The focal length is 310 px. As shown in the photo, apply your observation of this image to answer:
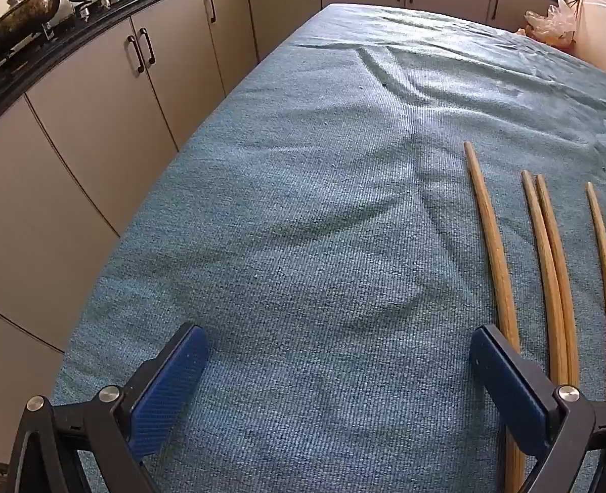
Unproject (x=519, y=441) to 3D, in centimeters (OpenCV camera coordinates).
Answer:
(5.9, 5.7, 6.0)

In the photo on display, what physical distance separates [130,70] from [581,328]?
1033mm

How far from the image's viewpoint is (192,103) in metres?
1.04

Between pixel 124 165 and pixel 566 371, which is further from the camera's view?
pixel 124 165

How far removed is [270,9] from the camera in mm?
1159

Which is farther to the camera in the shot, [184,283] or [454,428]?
[184,283]

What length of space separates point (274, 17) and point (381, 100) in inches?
55.63

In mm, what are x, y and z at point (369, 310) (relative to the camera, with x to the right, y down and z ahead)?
(25, 25, 117)

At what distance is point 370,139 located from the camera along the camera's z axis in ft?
0.57

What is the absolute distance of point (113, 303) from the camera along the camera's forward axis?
12.6 cm

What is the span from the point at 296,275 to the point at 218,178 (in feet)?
0.24

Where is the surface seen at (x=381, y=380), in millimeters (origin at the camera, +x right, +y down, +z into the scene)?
(27, 48, 101)

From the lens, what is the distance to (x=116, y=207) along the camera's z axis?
2.657ft

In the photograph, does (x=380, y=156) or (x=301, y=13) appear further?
(x=301, y=13)

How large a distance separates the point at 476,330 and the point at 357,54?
26.1cm

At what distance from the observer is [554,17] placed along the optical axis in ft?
1.98

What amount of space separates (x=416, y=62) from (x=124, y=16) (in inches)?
33.36

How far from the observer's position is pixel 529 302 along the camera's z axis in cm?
10.9

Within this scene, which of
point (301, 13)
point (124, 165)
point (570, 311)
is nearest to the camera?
point (570, 311)

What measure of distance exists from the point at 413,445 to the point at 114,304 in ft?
0.45

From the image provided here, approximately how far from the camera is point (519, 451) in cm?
7.3

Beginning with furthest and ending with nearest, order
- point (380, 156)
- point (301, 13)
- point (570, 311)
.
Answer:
point (301, 13) → point (380, 156) → point (570, 311)

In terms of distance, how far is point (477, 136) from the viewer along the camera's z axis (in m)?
0.17
